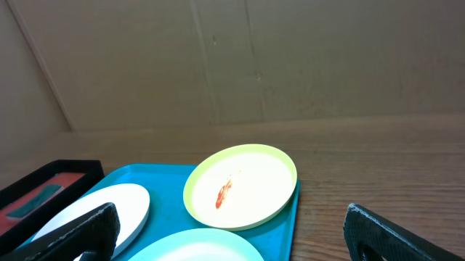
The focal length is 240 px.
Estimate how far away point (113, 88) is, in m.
0.809
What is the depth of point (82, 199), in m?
0.441
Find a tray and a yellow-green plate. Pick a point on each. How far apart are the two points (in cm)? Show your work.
Tray: at (157, 177), depth: about 49.6 cm
Yellow-green plate: at (243, 184), depth: about 39.8 cm
Gap in the image plane: about 17.7 cm
Depth gap = 49.6 - 39.8 = 9.8 cm
Total distance = sqrt(gap in the image plane^2 + depth gap^2) = sqrt(17.7^2 + 9.8^2) = 20.2 cm
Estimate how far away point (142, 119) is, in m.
0.823
